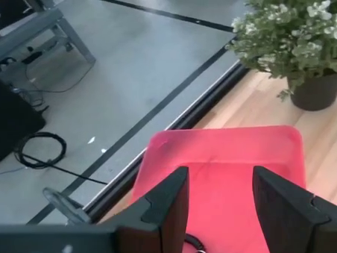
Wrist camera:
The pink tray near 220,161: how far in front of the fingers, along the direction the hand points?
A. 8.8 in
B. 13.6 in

A

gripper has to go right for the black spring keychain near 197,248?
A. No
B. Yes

A

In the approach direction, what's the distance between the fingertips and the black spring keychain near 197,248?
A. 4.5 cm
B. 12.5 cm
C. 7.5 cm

B

